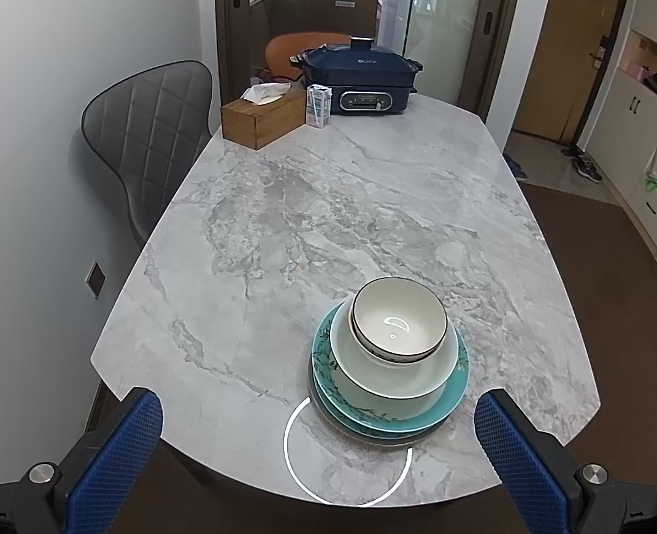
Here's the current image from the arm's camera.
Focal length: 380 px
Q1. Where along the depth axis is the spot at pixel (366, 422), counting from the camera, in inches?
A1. Around 17.6 inches.

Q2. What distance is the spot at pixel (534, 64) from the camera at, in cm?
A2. Around 284.4 centimetres.

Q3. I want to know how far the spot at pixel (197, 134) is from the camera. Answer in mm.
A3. Around 1290 millimetres.

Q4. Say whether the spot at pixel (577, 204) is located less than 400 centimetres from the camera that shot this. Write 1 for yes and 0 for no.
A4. 1

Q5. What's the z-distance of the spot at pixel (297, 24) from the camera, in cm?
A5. Around 203.8 centimetres.

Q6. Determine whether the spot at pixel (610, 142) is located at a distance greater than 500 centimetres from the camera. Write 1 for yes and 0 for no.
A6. 0

